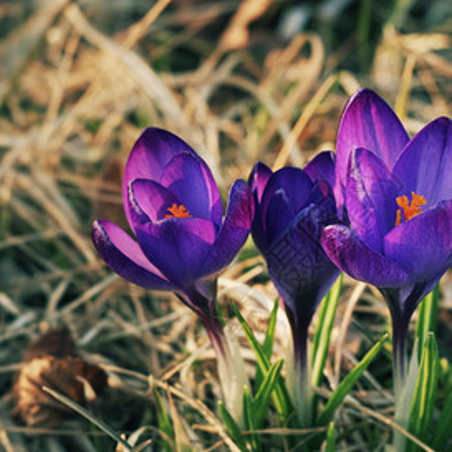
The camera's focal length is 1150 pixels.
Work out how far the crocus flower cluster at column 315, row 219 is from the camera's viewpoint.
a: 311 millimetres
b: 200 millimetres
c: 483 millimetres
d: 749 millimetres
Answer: a
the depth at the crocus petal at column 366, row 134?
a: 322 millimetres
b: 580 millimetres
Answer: a
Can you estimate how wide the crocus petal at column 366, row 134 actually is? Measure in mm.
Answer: 19 millimetres
